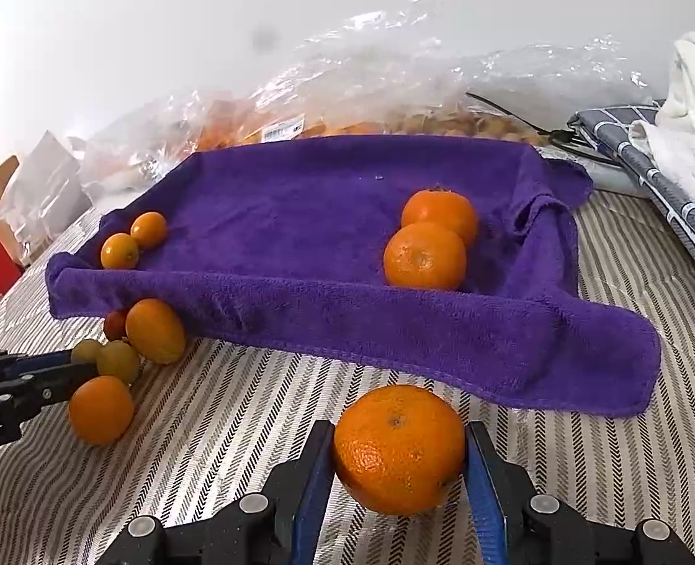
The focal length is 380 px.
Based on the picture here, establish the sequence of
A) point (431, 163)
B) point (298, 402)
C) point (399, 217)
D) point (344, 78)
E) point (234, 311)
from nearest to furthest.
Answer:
point (298, 402) < point (234, 311) < point (399, 217) < point (431, 163) < point (344, 78)

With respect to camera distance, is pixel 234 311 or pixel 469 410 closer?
pixel 469 410

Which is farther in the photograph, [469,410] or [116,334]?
[116,334]

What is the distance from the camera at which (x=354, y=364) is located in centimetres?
16.8

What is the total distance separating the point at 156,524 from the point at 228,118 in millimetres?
470

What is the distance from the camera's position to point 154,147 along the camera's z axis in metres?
0.428

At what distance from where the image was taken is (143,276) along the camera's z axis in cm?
19.5

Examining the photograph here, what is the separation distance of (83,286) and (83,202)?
18.23 inches

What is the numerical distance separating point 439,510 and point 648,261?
208 mm

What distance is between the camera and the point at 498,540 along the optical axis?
0.199 feet

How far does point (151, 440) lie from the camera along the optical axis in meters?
0.151

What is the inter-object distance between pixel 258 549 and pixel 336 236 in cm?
20.4

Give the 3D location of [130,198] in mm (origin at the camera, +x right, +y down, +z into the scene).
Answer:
(-285, -117, 436)

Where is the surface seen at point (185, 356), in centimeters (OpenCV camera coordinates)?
(-8.9, 3.7, 19.2)

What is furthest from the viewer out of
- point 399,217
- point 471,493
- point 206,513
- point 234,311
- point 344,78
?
point 344,78

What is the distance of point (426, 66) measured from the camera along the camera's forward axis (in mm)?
346

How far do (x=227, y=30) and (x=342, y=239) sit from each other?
0.401 m

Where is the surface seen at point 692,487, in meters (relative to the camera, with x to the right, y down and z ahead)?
(0.131, 0.075, 0.085)

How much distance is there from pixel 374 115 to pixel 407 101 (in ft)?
0.119

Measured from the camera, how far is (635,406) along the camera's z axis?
11.7 cm

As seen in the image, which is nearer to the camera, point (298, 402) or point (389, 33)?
point (298, 402)

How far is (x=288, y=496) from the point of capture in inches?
3.02

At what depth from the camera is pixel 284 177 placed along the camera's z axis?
34.0 centimetres
